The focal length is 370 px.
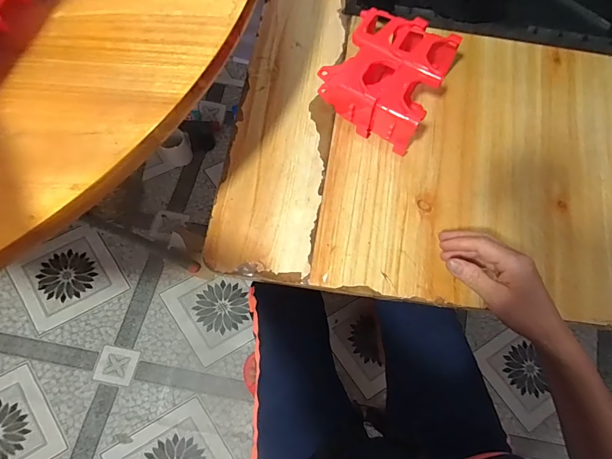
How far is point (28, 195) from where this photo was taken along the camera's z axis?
28.6 centimetres

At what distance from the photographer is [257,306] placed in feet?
1.92

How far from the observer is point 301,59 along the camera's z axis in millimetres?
545

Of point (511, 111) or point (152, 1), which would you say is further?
point (511, 111)

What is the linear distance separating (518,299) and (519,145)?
0.26 metres

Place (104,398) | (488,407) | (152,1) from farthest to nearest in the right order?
(104,398)
(488,407)
(152,1)

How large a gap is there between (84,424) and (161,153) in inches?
26.66

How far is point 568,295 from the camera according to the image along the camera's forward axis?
0.44m

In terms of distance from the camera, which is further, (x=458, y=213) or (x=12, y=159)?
(x=458, y=213)

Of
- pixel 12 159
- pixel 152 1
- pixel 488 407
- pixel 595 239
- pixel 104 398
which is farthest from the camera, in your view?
pixel 104 398

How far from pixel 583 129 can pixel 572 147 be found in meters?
0.04

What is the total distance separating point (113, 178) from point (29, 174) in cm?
5.5

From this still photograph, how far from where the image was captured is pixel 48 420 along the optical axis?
890 mm

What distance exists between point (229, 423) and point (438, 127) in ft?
2.61

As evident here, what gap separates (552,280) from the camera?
441 millimetres

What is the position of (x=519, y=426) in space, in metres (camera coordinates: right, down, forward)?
(0.533, 0.493, 0.885)

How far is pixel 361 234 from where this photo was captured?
1.520 ft

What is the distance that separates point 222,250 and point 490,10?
508mm

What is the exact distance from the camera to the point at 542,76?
1.727 ft

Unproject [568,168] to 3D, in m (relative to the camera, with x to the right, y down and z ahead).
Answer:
(0.360, -0.084, 0.481)

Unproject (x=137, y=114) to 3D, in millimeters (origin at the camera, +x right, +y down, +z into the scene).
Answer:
(-133, -91, 308)

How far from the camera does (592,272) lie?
0.44 meters
